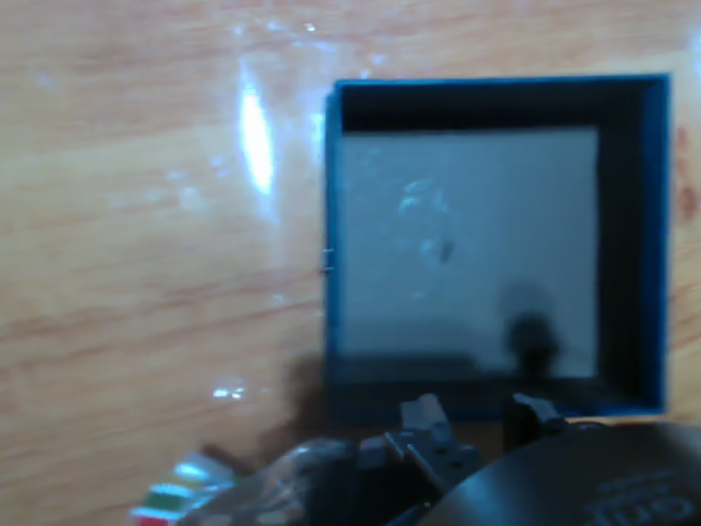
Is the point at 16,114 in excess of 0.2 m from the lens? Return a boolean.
true

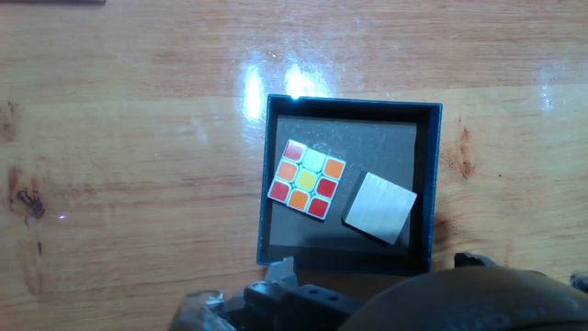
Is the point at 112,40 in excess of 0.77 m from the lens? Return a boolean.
false

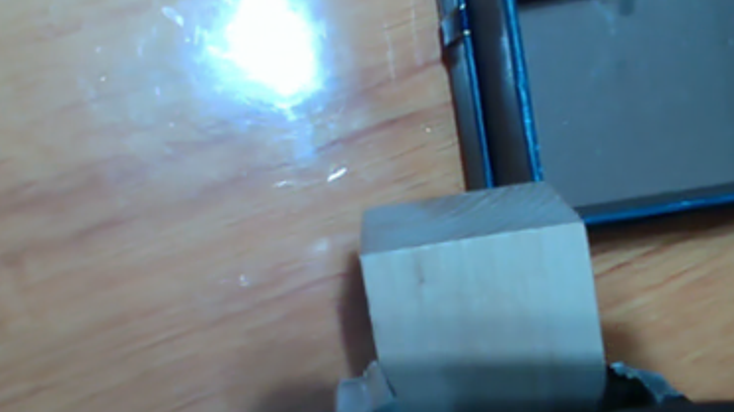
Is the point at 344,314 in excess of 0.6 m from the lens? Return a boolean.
false

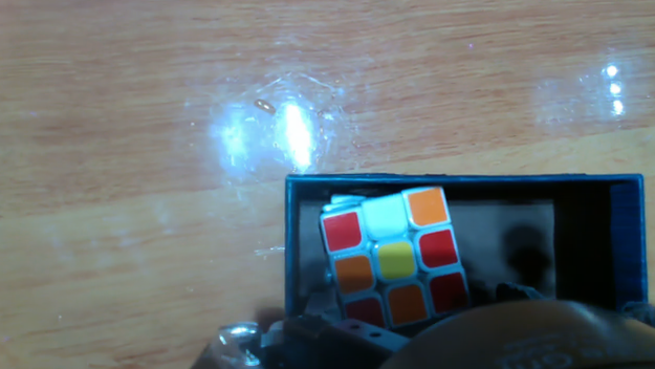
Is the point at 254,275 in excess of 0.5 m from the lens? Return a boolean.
false

